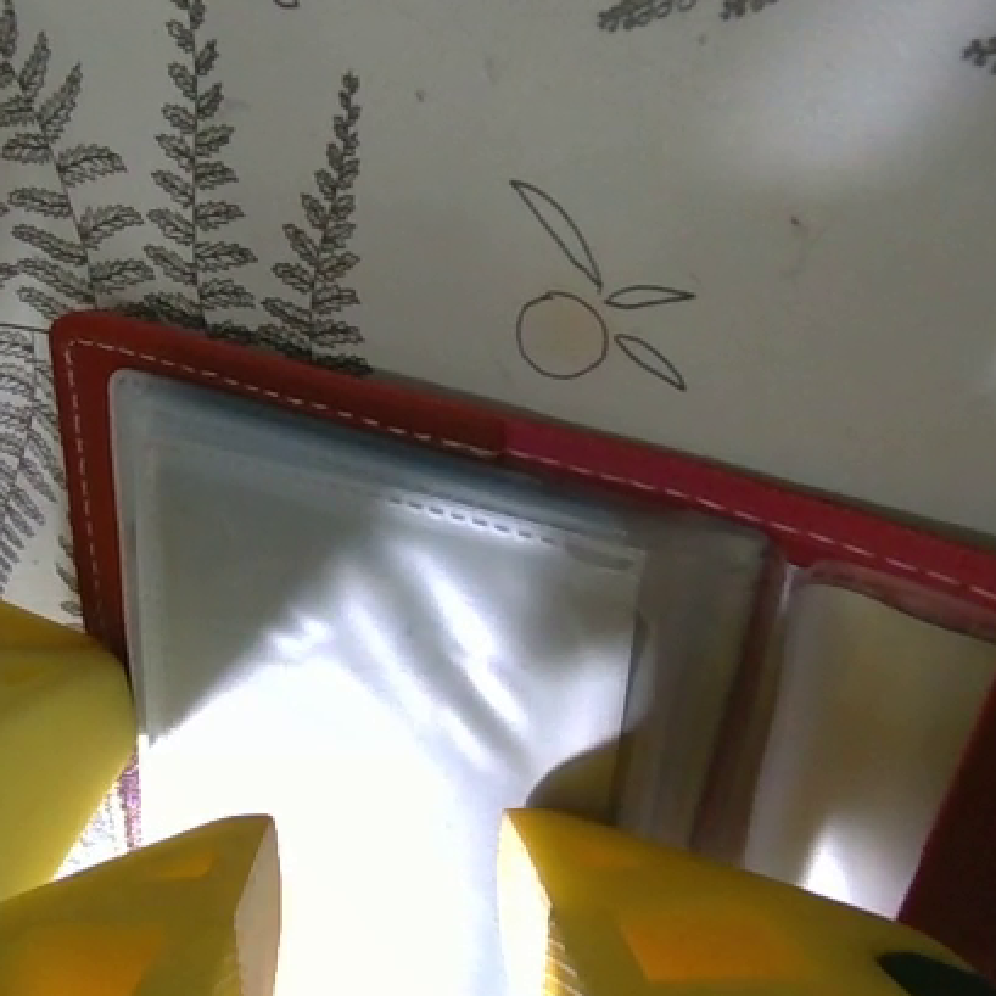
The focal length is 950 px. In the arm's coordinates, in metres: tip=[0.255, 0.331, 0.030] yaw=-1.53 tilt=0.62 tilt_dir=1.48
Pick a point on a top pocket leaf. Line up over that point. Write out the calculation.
Top pocket leaf: pixel (376, 646)
Where the gripper would land: (454, 795)
Offset right in the picture ≈ -0.010 m
Offset up in the picture ≈ 0.015 m
Picture right, in the arm's axes = (cos(yaw), sin(yaw)) = (cos(-1.53), sin(-1.53)) = (0.041, -0.999)
Picture up, in the arm's axes = (-sin(yaw), cos(yaw)) = (0.999, 0.041)
Move = offset right * picture right + offset up * picture up = -0.010 * (0.041, -0.999) + 0.015 * (0.999, 0.041) = (0.015, 0.011) m
New position = tip + move = (0.255, 0.331) + (0.015, 0.011) = (0.270, 0.342) m
Length of the move = sqrt(0.015^2 + 0.011^2) = 0.019 m
Lined up already (within 0.02 m)? 0.019 < 0.02, so yes
